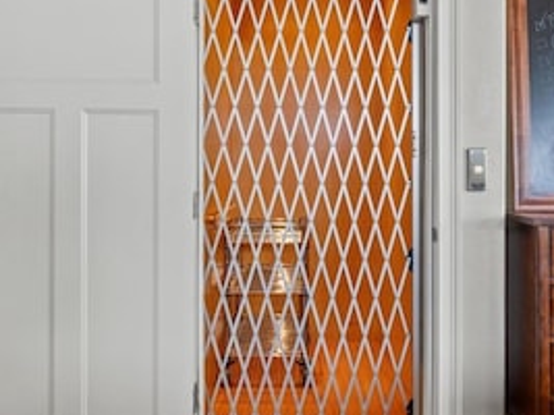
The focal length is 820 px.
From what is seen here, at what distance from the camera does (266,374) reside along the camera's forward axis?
11.3 feet

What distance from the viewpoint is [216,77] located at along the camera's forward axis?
3.61 metres

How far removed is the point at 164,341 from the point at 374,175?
1.65 m

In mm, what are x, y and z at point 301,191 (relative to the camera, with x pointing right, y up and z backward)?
(103, 64, -3398)

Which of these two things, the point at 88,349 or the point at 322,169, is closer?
the point at 88,349

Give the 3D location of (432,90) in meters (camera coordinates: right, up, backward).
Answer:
(0.55, 0.42, -2.93)

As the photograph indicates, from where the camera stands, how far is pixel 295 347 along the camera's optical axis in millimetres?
3556

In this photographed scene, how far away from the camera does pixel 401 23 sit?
11.3ft

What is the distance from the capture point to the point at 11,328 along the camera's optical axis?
9.12ft

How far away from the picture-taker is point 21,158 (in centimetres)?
276

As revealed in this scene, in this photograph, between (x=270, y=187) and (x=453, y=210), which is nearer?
(x=453, y=210)

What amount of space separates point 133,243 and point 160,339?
0.34m

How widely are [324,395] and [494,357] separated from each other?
36.6 inches

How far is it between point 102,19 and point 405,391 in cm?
202

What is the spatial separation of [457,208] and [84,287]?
1318 millimetres

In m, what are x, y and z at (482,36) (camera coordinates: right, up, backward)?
(0.72, 0.60, -2.89)

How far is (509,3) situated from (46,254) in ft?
6.20

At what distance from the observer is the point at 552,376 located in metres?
2.65

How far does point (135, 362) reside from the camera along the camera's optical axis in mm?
2796

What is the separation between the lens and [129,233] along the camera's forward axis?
2.79 m

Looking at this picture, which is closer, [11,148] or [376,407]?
[11,148]
